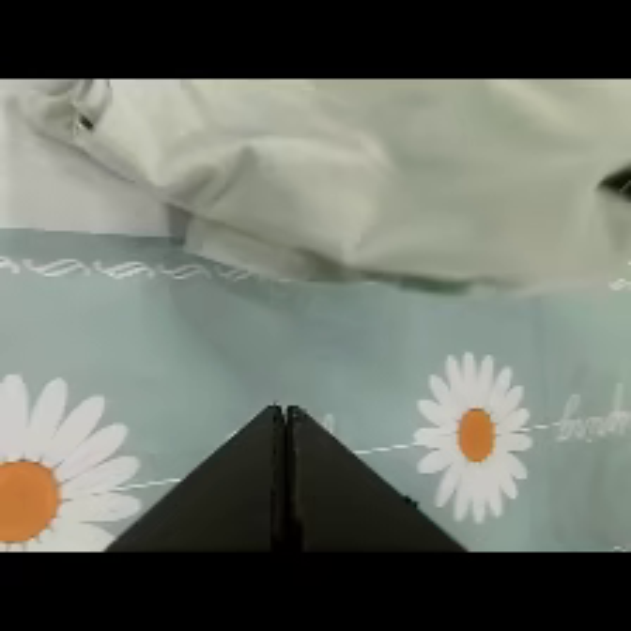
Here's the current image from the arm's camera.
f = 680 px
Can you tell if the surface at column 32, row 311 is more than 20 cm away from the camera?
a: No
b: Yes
b
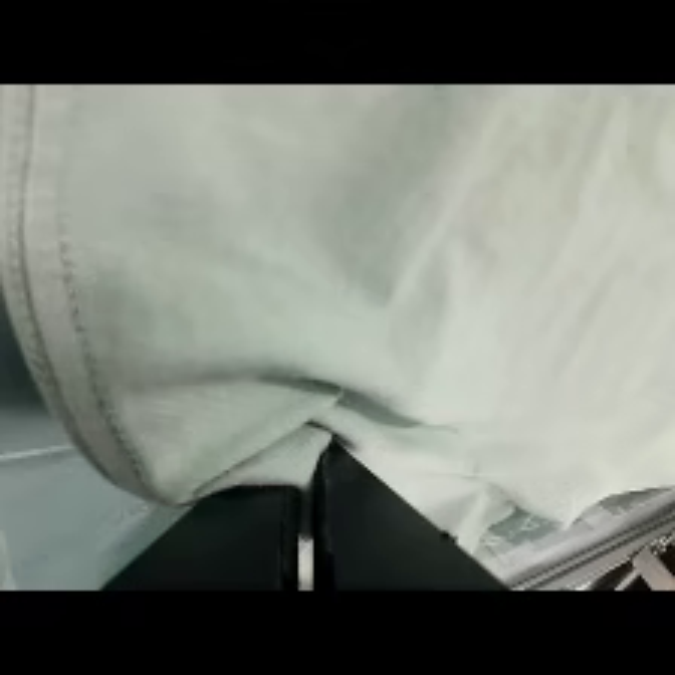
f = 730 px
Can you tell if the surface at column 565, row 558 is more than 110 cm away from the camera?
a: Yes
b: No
b
